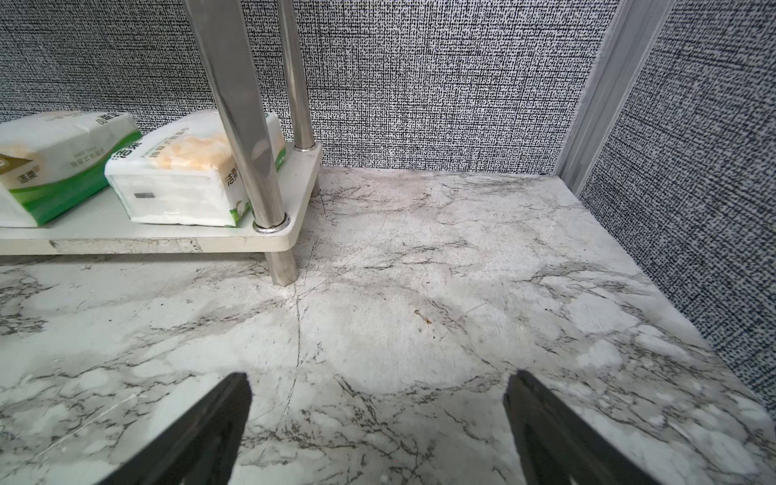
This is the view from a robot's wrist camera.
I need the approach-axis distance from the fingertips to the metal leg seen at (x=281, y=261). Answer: approximately 0.150 m
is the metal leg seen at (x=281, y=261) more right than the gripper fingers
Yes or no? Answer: no
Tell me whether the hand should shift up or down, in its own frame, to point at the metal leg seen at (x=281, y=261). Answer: down
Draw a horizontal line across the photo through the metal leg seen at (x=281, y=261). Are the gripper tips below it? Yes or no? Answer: yes
